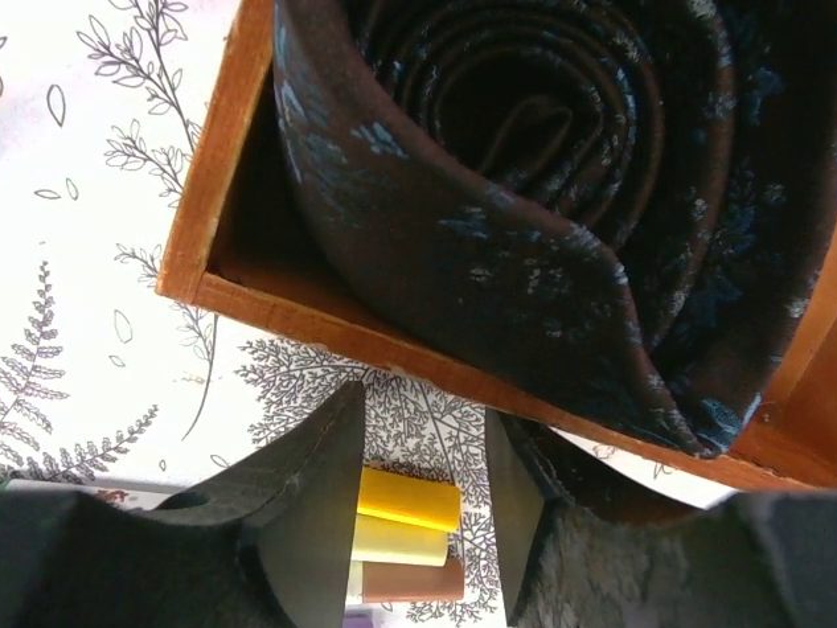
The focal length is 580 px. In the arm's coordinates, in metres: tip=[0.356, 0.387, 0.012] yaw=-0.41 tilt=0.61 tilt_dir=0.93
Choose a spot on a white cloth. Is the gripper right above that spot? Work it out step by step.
White cloth: at (45, 373)
Spot straight below the gripper: (419, 379)
Offset right in the image ≈ -0.094 m
Offset up in the image ≈ 0.008 m
Image right, in the arm's axes = (cos(yaw), sin(yaw)) = (cos(-0.41), sin(-0.41)) = (0.917, -0.399)
Image up, in the arm's axes = (-sin(yaw), cos(yaw)) = (0.399, 0.917)
Move = offset right × image right + offset up × image up = -0.094 × (0.917, -0.399) + 0.008 × (0.399, 0.917) = (-0.083, 0.045) m
Target = tip + move = (0.356, 0.387) + (-0.083, 0.045) = (0.273, 0.432) m
Length of the move = √((-0.083)² + 0.045²) = 0.094 m
Lined up (within 0.02 m)? 0.094 ≥ 0.02, so no
